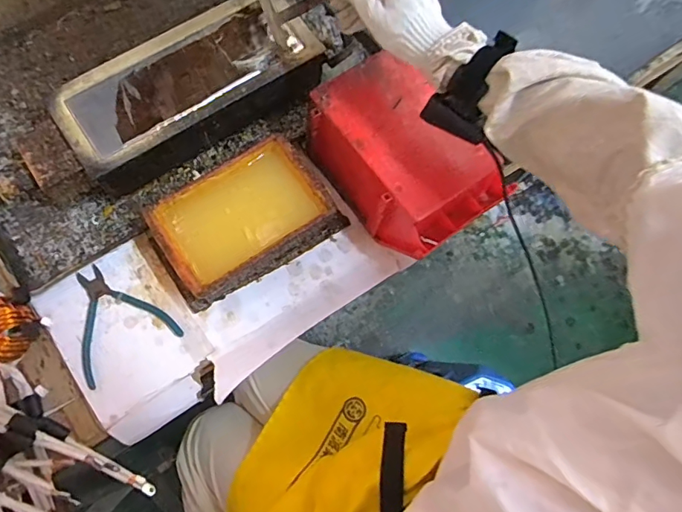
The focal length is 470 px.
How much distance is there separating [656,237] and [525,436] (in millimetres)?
158

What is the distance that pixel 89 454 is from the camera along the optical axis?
526 millimetres

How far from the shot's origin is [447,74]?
453mm

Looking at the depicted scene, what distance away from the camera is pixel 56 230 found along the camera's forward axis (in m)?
0.60

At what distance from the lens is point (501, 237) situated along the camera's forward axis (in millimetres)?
1594

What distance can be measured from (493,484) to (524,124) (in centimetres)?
29.3

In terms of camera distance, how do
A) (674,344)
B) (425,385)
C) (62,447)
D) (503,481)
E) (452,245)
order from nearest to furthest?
(503,481) < (674,344) < (62,447) < (425,385) < (452,245)

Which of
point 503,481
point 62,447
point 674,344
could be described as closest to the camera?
point 503,481

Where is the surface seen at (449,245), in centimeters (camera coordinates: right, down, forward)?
(34.5, -3.2, 154.2)

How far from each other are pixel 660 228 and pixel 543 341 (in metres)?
1.29

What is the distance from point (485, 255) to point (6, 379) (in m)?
1.37

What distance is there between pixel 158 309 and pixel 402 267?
0.32m

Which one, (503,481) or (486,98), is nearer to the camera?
(503,481)

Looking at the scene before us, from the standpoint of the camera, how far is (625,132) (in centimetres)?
36.8

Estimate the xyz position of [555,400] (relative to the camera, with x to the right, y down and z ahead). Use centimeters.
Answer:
(14.7, 9.9, 33.7)

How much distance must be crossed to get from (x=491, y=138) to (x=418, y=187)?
0.11 meters

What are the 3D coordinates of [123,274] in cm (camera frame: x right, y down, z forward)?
(-28.3, 2.5, 59.2)

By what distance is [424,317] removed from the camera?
147.0 centimetres

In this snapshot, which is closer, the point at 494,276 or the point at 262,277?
the point at 262,277

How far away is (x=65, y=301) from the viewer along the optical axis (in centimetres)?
57.0

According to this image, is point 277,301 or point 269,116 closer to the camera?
point 277,301

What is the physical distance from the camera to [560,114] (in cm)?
39.7

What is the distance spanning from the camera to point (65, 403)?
21.83 inches
